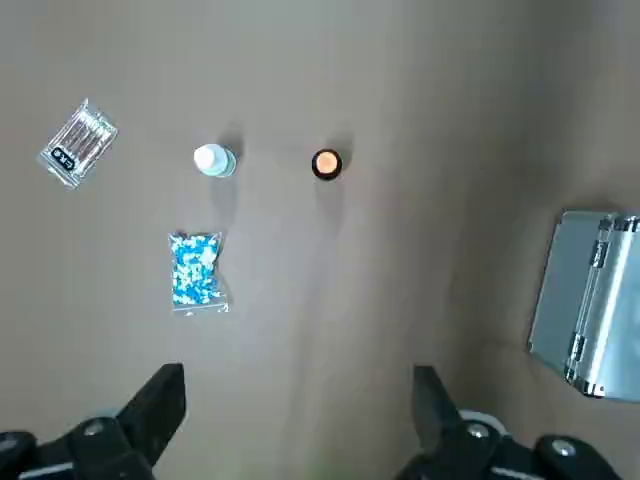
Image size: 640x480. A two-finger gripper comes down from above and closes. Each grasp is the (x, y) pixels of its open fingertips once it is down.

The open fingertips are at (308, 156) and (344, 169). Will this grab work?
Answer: Yes

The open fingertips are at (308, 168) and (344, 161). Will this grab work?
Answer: Yes

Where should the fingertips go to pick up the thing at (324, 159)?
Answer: [[305, 163], [346, 165]]

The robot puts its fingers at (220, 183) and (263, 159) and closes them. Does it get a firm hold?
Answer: No

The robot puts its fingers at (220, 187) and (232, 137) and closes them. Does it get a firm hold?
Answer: No

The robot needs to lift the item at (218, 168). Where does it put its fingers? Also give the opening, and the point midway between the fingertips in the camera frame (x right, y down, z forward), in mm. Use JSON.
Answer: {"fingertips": [[207, 184], [218, 134]], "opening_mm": 74, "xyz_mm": [-157, -125, 561]}

